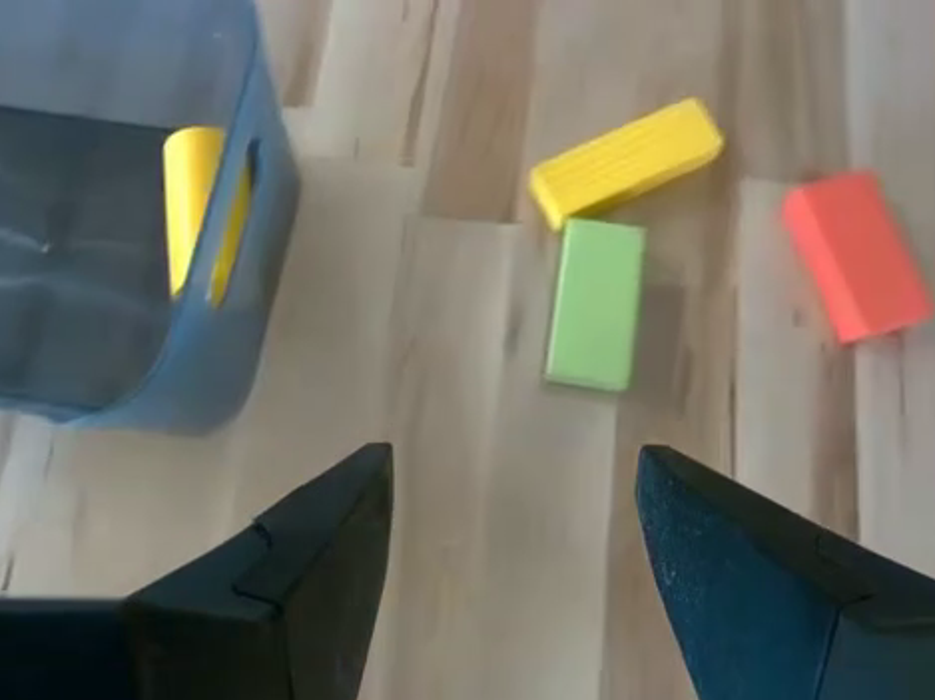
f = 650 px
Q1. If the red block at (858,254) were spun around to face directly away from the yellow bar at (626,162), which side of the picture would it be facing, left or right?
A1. right

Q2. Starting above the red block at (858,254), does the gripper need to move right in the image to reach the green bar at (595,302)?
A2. no

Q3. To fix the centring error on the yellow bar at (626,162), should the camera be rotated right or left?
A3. right

